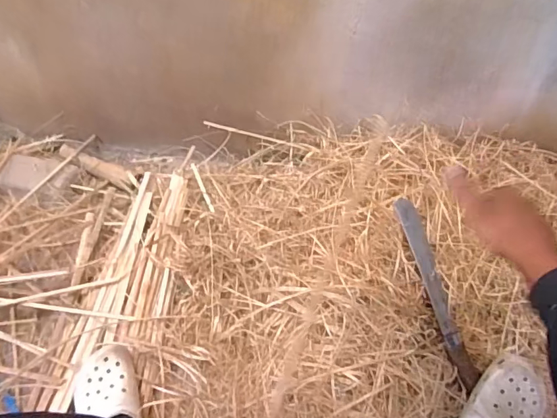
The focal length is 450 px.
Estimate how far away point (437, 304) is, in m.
0.78
